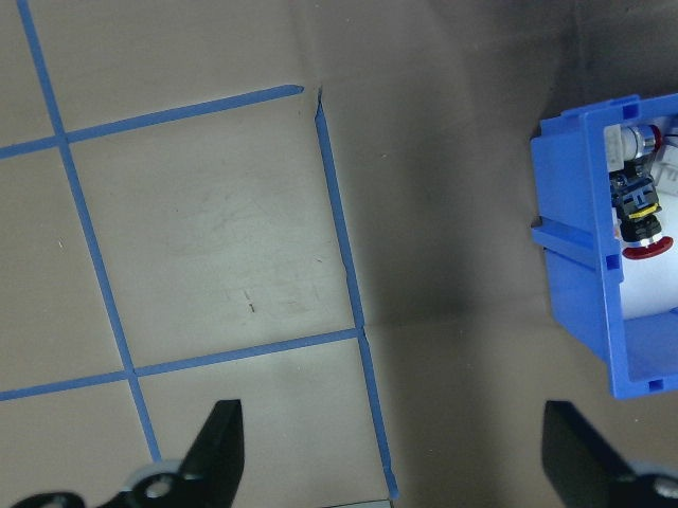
Judging from the image, how far is point (499, 320) from point (622, 42)?
(A) 27 centimetres
(B) 17 centimetres
A
Estimate the distance between the camera and point (543, 239).
(A) 44 centimetres
(B) 78 centimetres
A
Point (499, 320) — depth?
(A) 19 centimetres
(B) 30 centimetres
(C) 48 centimetres
C
How far is point (622, 42) from me, looking through this camera?
(A) 190 centimetres
(B) 90 centimetres
(C) 20 centimetres
(D) 43 centimetres
D
what depth is point (308, 142) at
(A) 9 centimetres
(B) 45 centimetres
(C) 21 centimetres
B
For this image, determine the depth of point (197, 370).
(A) 83 centimetres
(B) 138 centimetres
(C) 50 centimetres
C
